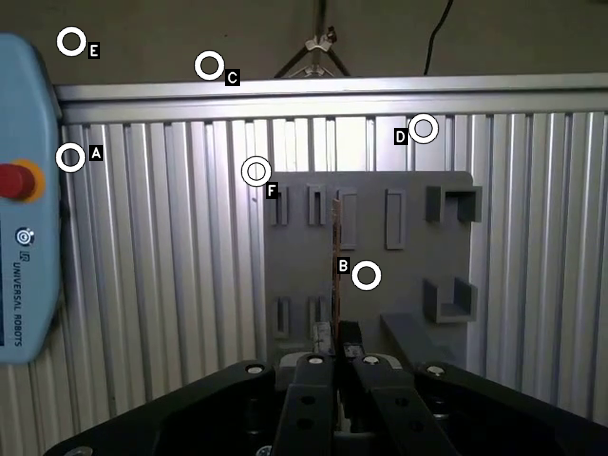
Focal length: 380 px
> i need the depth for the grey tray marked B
It's 37.6 centimetres away.
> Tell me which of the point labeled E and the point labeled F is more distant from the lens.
The point labeled E, by depth.
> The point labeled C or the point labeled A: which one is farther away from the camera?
That's the point labeled C.
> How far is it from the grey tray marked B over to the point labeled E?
My estimate is 114.8 centimetres.
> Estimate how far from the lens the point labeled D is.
Somewhere near 36.8 centimetres.
